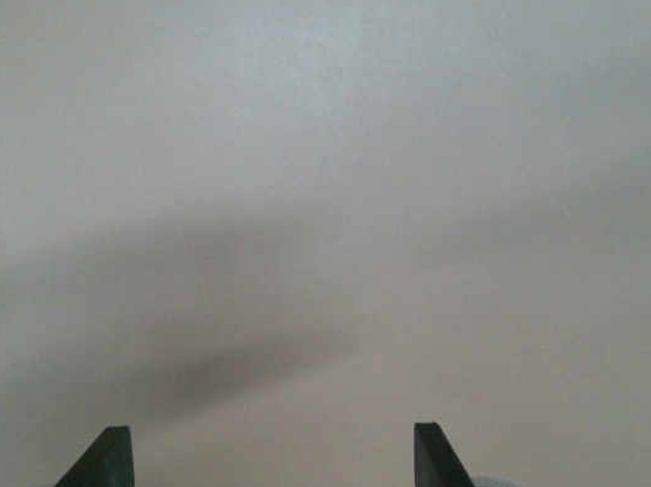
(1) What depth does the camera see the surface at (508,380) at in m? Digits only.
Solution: 0.378
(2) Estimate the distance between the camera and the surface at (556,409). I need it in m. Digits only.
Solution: 0.391
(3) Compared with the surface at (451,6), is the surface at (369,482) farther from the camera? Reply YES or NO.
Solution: YES
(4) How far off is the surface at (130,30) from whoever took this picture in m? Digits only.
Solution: 0.285
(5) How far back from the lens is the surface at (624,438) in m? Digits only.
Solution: 0.407
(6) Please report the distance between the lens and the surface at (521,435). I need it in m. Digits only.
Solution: 0.391
